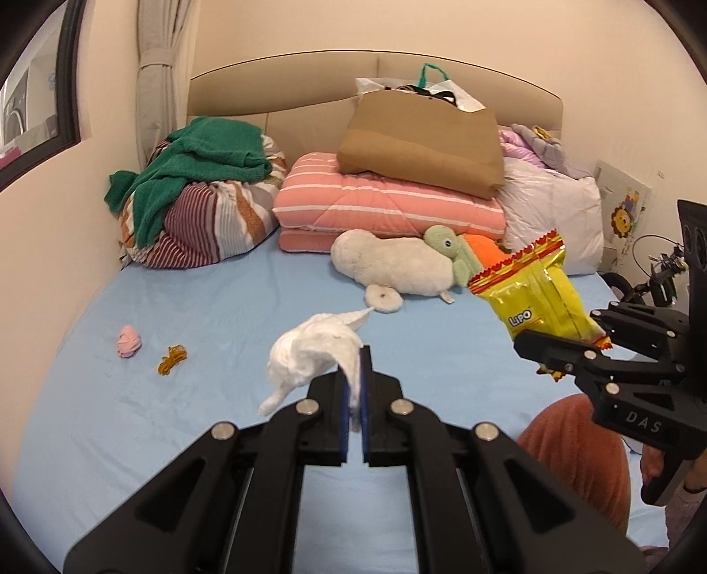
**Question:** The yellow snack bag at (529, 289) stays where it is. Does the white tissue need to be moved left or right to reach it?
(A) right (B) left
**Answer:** (A)

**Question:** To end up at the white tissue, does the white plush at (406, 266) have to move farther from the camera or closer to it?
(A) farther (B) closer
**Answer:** (B)

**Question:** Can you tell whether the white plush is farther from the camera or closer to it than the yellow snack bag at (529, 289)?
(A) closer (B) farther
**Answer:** (B)

